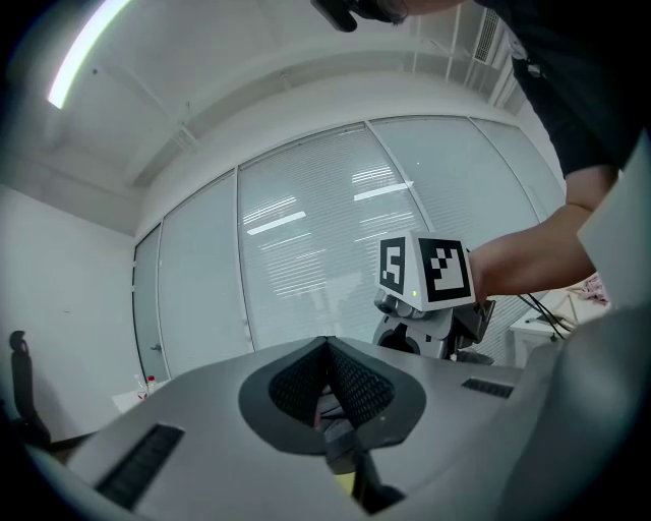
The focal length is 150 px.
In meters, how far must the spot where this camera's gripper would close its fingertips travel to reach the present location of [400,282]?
0.068

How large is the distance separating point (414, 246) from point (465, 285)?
55 millimetres

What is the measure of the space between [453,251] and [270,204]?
40.01 inches

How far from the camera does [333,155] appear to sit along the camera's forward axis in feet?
3.020

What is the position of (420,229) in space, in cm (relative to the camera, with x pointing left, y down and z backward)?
(-49.8, -17.2, -72.4)

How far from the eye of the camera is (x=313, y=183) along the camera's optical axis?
897 mm

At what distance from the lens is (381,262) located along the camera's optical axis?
162 mm

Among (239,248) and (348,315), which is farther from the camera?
(239,248)

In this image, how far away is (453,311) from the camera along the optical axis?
0.317 ft

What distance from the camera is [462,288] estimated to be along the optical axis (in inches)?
3.82

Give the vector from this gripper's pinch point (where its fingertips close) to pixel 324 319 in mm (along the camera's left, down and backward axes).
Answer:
(12, 230, -627)

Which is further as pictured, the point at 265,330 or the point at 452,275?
the point at 265,330

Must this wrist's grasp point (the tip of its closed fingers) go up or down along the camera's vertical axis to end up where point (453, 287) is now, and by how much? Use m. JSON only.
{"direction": "up", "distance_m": 0.034}

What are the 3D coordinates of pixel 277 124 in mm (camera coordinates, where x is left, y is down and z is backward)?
(448, -1272, -1103)

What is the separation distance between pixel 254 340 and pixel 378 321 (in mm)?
680

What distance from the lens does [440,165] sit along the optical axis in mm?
769

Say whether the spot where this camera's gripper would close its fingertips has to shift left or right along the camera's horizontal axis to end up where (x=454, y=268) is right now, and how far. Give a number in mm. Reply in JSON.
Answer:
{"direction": "right", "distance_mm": 94}

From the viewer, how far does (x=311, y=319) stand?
0.749 meters

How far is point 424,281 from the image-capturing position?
99mm

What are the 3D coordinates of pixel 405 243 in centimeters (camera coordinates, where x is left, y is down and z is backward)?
(-6.5, -1.5, -11.6)

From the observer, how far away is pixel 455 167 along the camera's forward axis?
74.9 cm

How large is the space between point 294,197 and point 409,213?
2.222 feet

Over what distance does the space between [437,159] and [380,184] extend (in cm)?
49.4

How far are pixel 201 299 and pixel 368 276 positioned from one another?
1.096 m

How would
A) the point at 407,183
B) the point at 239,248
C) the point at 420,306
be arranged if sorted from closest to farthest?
the point at 420,306 < the point at 407,183 < the point at 239,248

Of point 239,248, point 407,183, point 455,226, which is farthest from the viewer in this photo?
point 239,248

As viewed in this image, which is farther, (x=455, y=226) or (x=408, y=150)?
(x=408, y=150)
